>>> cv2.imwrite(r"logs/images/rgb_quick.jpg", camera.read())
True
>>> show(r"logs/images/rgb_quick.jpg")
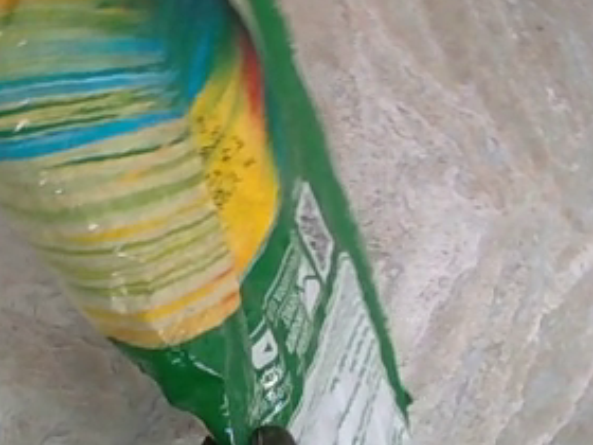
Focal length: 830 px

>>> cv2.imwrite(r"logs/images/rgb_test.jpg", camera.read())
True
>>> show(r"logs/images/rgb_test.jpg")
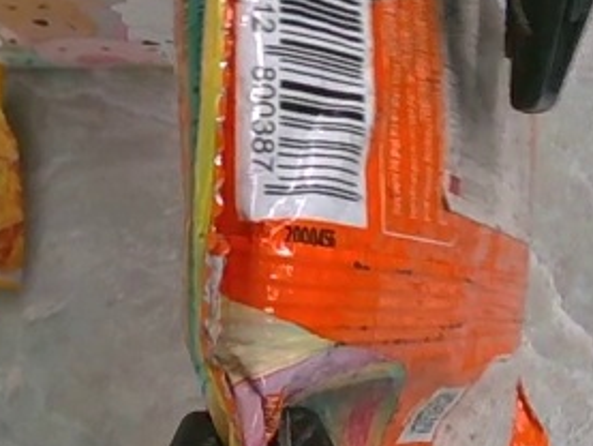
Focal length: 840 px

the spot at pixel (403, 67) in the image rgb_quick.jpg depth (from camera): 24.2 centimeters
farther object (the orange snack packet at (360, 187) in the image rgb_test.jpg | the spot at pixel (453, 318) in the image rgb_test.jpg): The spot at pixel (453, 318) in the image rgb_test.jpg
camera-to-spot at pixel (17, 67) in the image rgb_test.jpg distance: 45.5 centimeters
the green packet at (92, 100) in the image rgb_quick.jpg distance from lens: 7.8 centimeters
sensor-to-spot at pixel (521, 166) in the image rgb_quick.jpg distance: 27.0 centimeters
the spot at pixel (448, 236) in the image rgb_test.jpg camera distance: 11.4 centimeters
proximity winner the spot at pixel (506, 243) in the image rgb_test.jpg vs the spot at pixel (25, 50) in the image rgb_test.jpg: The spot at pixel (506, 243) in the image rgb_test.jpg
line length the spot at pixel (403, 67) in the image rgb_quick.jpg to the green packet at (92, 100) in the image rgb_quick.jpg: 17.5 centimeters
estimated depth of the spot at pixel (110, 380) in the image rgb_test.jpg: 36.6 centimeters
